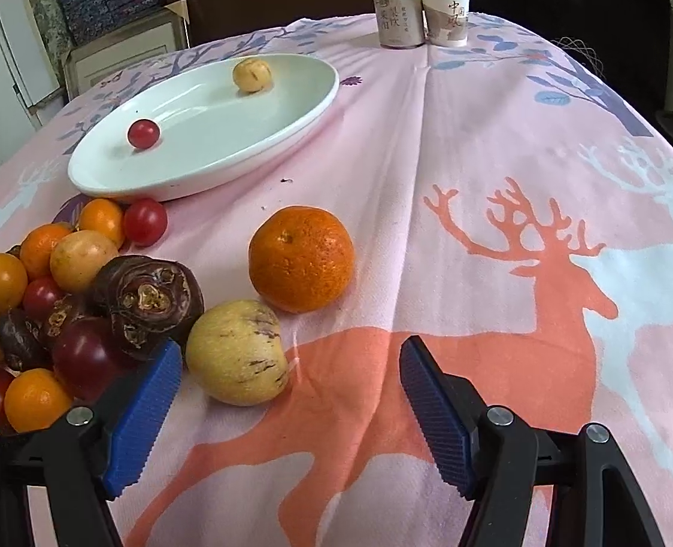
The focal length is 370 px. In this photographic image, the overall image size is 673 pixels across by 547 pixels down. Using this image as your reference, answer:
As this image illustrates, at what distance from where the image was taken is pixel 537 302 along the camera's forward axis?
0.152 metres

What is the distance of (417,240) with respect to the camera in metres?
0.185

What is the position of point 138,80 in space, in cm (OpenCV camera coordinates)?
(-34.4, -34.1, 51.9)

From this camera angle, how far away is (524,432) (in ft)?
0.231

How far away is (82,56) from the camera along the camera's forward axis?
1070 mm

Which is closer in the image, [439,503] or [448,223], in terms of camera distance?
[439,503]

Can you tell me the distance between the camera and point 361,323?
158mm

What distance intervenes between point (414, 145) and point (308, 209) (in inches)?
5.02

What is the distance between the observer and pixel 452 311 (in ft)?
0.513

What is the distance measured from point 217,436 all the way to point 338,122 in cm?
25.3

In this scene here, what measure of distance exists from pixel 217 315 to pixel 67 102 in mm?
1789

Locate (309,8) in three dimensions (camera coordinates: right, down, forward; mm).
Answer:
(-66, -888, 1005)

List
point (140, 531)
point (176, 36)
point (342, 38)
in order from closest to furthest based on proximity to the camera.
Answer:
point (140, 531), point (342, 38), point (176, 36)

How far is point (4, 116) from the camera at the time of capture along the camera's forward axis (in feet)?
2.970

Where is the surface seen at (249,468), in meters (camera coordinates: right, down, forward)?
(-0.029, 0.072, 0.118)

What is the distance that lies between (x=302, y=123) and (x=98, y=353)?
18.3cm

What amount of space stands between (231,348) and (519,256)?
14.2 cm

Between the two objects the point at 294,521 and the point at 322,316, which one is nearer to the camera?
the point at 294,521

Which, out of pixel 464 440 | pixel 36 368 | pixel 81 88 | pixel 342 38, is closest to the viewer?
pixel 464 440

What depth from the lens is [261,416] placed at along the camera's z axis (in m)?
0.133

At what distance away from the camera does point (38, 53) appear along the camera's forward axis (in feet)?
3.176

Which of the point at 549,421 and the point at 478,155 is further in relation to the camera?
the point at 478,155

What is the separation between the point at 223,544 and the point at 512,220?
0.660 feet
